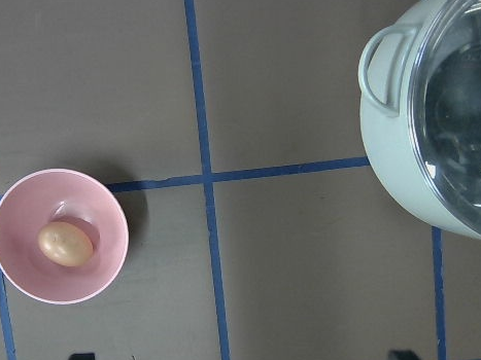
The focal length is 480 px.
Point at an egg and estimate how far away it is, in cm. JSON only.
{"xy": [65, 243], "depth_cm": 48.9}
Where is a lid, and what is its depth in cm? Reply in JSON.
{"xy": [470, 72], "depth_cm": 45.5}
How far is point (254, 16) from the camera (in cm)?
49.3
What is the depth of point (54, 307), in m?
0.532
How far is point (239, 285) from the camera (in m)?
0.525
